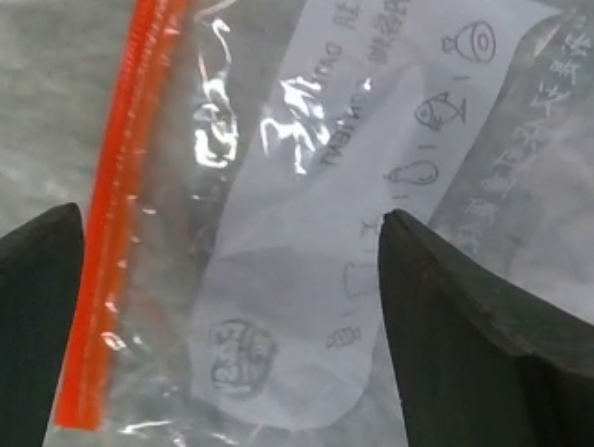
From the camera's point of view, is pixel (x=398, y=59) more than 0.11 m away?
Yes.
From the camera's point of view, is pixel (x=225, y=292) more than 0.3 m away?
No.
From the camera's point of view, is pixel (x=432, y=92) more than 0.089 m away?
Yes.
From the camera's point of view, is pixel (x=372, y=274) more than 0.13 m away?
Yes.
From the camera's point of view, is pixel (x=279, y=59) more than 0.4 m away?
No.
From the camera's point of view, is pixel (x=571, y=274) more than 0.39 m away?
No.
